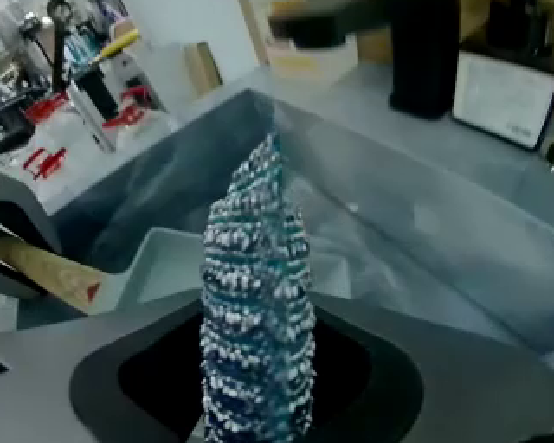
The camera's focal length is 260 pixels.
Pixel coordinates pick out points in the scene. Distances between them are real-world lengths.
How far is the spot at (388, 127) from the spot at (463, 139)? Approximately 5.6 cm.
Camera distance of the spot at (106, 49)? Approximately 142.9 cm.
How much further from the lens than the spot at (388, 127) is the spot at (213, 111)? Approximately 10.7 cm.
